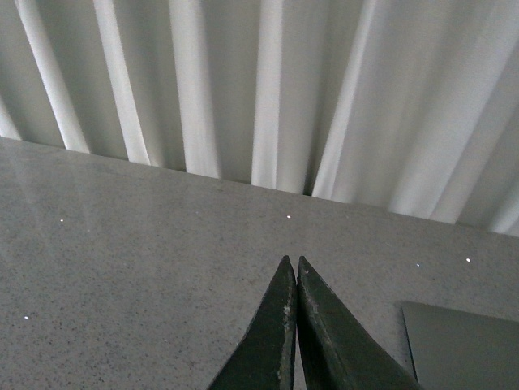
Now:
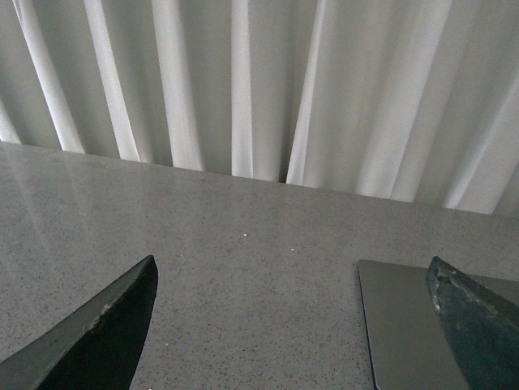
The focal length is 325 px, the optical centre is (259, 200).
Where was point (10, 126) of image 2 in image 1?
[9, 121]
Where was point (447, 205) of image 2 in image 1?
[495, 229]
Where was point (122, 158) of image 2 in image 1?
[130, 160]
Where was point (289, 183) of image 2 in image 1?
[315, 196]
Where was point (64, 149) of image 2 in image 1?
[67, 148]
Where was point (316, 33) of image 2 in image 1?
[363, 30]
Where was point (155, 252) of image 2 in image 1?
[167, 282]
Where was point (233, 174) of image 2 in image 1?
[254, 183]
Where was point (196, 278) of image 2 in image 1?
[215, 319]
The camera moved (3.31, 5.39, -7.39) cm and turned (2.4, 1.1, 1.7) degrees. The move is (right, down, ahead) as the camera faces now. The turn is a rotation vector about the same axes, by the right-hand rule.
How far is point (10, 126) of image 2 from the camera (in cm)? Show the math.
In image 1: (9, 121)
Lens distortion: small
Without the rotation = (9, 121) rotated by (-2.4, -1.1, -1.7) degrees = (-1, 142)
Parallax in y = 142 − 126 = 16 px
Pixels from centre = 142 − 200 = -58 px
Depth = (focal length × move down − pixels from centre × move ahead) ÷ parallax = (325 × 5.39 − (-58) × (-7.39)) ÷ 16 = (1751.75 − 428.62) ÷ 16 = 1323.13 ÷ 16 = 82.7 cm
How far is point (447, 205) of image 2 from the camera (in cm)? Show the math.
In image 1: (495, 229)
Lens distortion: small
Without the rotation = (495, 229) rotated by (-2.4, -1.1, -1.7) degrees = (487, 235)
Parallax in x = 487 − 447 = 40 px
Pixels from centre = 487 − 259 = 228 px
Depth = (focal length × move right − pixels from centre × move ahead) ÷ parallax = (325 × 3.31 − 228 × (-7.39)) ÷ 40 = (1075.75 − (-1684.92)) ÷ 40 = 2760.67 ÷ 40 = 69.0 cm
